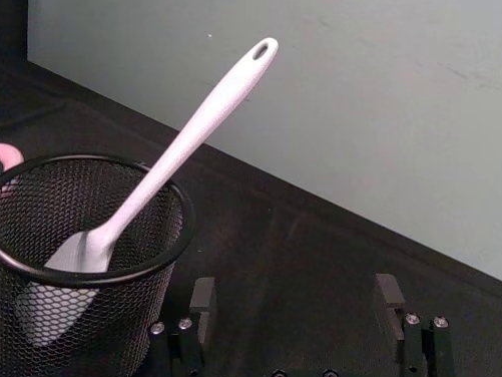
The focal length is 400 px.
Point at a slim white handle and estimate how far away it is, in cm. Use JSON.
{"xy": [240, 79], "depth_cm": 20.2}
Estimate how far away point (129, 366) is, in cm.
20.9
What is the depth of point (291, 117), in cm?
74.7
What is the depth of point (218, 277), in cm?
30.6
